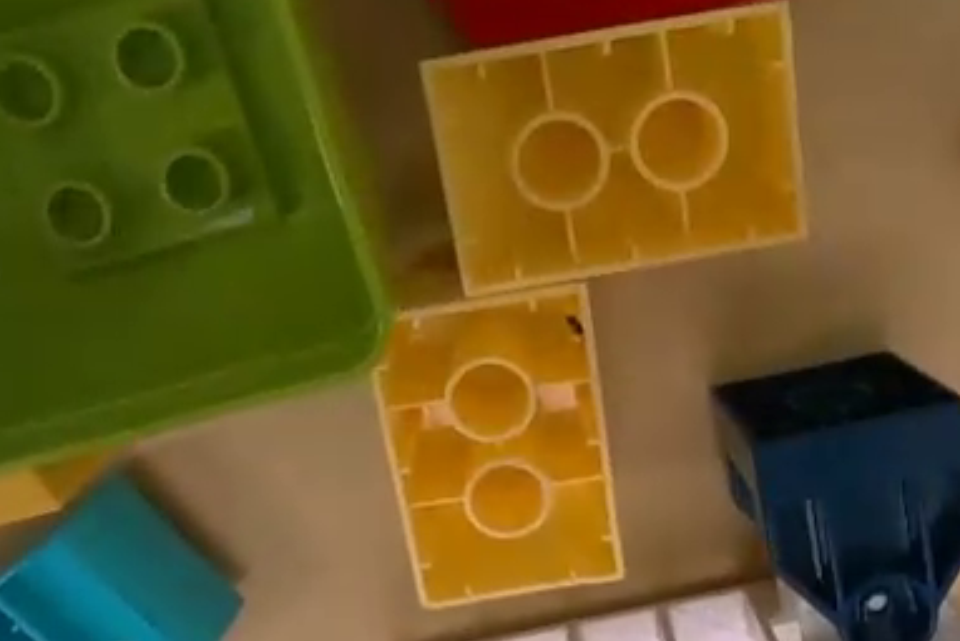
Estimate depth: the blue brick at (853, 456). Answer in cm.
~13.8 centimetres
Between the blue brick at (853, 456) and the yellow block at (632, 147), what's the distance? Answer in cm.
~5.3 centimetres
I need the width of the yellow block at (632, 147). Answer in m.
~0.031 metres
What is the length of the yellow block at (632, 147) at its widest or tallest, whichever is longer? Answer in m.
~0.047 metres
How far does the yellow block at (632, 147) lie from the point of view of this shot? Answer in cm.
~13.1 centimetres
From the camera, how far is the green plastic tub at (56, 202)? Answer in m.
~0.136 metres
